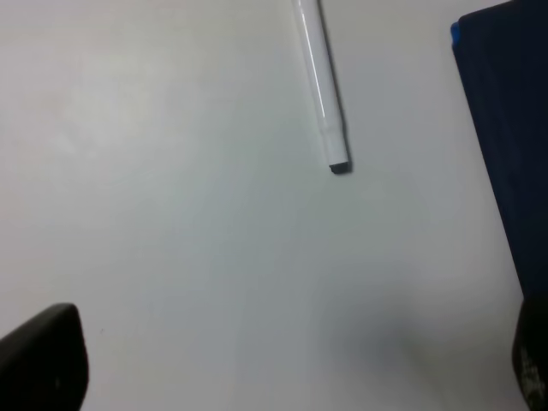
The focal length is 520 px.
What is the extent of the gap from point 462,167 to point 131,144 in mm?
229

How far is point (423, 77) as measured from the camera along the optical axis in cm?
35.8

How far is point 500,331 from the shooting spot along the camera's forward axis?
0.358 meters

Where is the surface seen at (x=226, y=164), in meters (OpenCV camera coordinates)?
(-0.033, -0.026, 0.364)

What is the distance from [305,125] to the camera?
1.186ft

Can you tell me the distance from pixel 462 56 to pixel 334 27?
88 millimetres

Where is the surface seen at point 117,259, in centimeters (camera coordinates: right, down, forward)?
(-10.9, 4.0, 36.7)

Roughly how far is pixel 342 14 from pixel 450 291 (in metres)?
0.204

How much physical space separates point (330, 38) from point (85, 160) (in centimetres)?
19.0

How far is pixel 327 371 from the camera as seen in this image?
0.363 m

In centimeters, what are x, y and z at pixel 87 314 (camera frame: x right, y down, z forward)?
(-13.0, 7.9, 36.8)

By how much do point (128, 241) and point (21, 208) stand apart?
7.9 cm

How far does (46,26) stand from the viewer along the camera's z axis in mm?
368

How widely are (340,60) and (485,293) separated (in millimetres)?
188

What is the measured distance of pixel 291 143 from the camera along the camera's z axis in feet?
1.188

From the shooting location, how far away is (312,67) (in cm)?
36.1

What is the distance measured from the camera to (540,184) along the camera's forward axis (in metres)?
0.345

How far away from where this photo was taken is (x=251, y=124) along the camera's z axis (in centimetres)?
36.3
